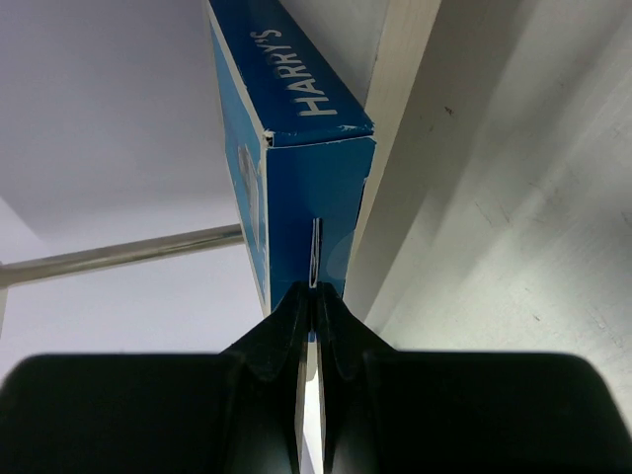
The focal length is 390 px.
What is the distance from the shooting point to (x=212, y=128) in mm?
379

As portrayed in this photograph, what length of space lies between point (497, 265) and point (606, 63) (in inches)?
3.41

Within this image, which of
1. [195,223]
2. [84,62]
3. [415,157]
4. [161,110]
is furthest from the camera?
[195,223]

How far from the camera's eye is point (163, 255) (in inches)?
16.72

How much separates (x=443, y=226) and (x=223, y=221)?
1.128 ft

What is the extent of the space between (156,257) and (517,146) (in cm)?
37.6

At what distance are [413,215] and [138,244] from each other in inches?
12.28

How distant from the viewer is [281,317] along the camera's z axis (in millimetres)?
103

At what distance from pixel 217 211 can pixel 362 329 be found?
1.347 ft

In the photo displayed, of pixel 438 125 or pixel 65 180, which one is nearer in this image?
pixel 438 125

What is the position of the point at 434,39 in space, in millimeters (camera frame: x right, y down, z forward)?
(58, -94, 185)

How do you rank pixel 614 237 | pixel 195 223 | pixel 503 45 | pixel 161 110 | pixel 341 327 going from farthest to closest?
pixel 195 223
pixel 161 110
pixel 503 45
pixel 614 237
pixel 341 327

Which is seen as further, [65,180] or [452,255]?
[65,180]

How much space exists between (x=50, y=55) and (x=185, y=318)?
478 mm

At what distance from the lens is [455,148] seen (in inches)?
7.29

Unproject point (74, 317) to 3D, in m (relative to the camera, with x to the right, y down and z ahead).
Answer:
(-0.351, 0.120, 0.564)

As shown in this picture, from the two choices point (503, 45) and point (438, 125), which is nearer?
point (503, 45)

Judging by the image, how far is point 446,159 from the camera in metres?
0.193

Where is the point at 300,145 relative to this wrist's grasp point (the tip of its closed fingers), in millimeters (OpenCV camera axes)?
(-1, -45, -37)

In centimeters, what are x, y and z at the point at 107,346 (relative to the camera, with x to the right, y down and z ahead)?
(-35.8, 19.1, 66.8)

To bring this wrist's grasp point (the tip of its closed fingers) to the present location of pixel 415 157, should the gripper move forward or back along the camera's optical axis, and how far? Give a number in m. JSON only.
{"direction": "forward", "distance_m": 0.071}

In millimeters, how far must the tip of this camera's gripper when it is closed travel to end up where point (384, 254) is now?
145

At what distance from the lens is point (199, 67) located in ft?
1.065

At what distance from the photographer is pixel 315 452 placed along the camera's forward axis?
0.754 meters

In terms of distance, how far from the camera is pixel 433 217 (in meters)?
0.215

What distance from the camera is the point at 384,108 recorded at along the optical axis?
126 mm

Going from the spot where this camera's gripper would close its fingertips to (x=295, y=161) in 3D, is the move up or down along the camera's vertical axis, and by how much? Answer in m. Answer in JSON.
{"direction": "up", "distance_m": 0.041}
